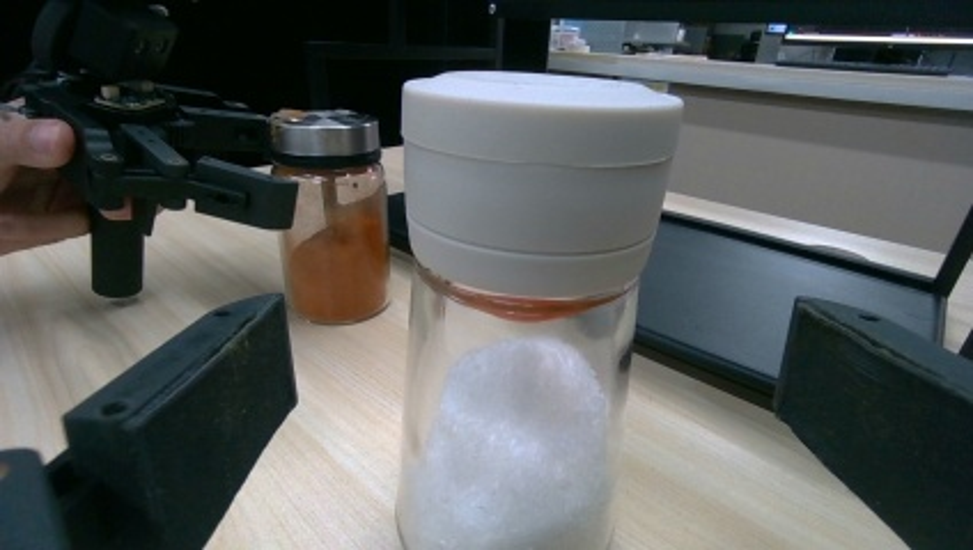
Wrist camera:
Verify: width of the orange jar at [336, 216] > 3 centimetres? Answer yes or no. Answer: yes
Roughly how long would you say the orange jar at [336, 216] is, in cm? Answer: around 11.6 centimetres
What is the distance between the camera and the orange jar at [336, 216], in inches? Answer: around 10.2 inches
